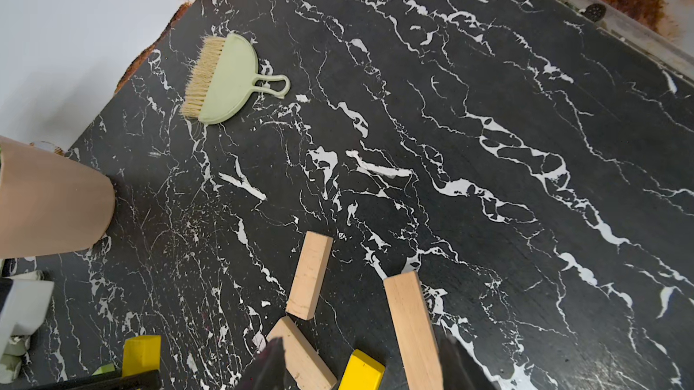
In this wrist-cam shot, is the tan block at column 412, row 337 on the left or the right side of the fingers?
right
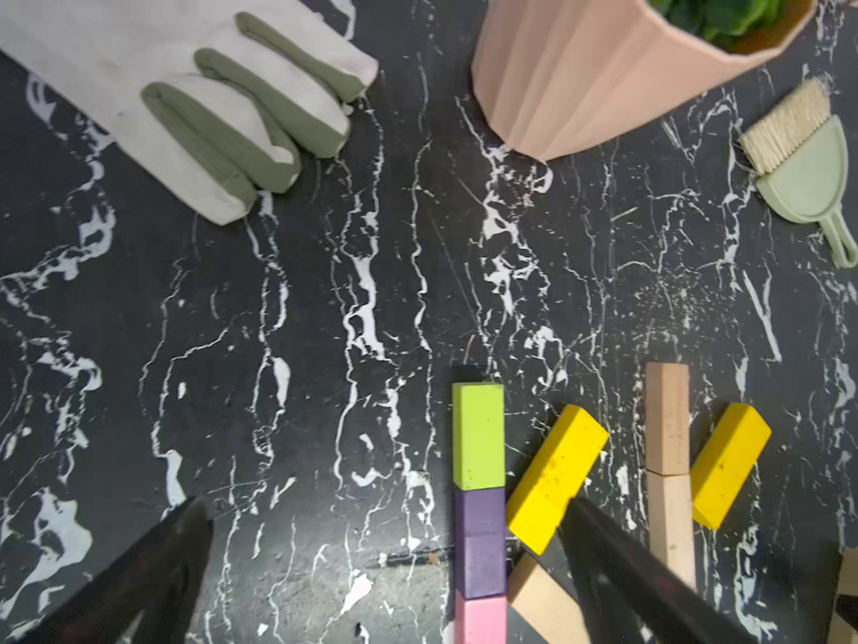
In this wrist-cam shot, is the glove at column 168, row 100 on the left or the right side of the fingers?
left
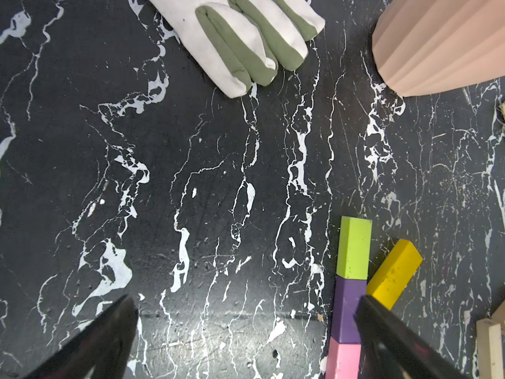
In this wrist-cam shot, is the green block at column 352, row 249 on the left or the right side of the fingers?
right
